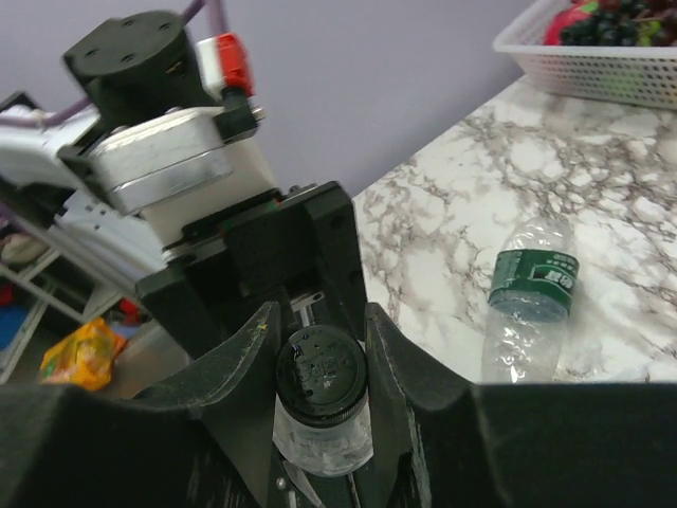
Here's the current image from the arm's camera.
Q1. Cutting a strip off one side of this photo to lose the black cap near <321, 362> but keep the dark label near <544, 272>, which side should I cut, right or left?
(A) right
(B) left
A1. B

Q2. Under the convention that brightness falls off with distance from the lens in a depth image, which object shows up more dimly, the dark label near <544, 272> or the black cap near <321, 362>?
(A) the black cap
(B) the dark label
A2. B

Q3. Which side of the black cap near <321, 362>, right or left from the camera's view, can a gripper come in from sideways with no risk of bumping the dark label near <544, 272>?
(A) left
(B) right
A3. A

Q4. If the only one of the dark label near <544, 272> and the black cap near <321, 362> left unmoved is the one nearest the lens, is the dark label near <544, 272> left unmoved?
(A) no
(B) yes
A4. A

